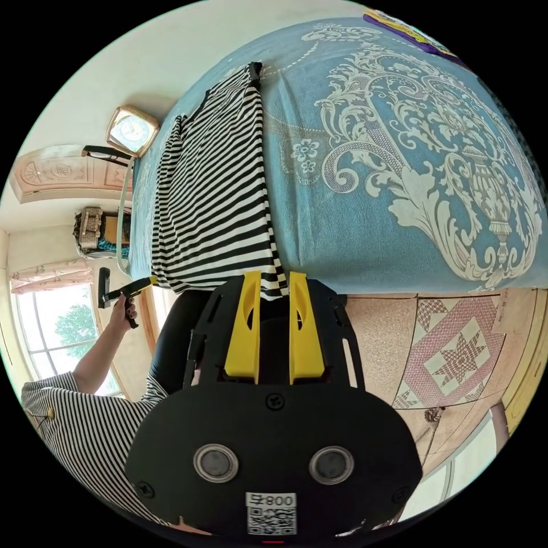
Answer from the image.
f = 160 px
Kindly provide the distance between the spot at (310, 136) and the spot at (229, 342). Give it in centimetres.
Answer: 20.4 centimetres.
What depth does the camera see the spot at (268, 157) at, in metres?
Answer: 0.158 metres.
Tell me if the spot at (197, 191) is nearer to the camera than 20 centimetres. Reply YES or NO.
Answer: NO.
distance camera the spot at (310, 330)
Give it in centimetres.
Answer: 7.6 centimetres.
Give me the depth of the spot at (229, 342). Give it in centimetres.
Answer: 6.9 centimetres.
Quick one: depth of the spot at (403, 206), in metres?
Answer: 0.093 metres.
